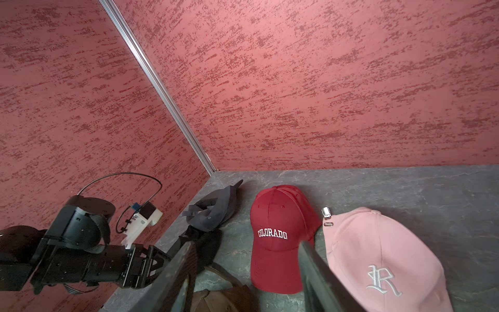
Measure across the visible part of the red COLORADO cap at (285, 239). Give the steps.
Physical size ≈ 15.1 cm
Endpoints: (253, 239), (313, 239)
Size in the image = 313 − 253 = 60 px
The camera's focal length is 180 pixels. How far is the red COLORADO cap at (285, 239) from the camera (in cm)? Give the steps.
Distance from the camera = focal length × physical size ÷ size in the image = 180 × 15.1 ÷ 60 = 45.3 cm
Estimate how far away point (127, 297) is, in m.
0.56
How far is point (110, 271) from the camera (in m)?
0.31
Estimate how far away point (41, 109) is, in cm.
54.9
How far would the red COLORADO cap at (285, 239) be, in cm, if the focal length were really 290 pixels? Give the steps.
Distance from the camera = focal length × physical size ÷ size in the image = 290 × 15.1 ÷ 60 = 73.0 cm
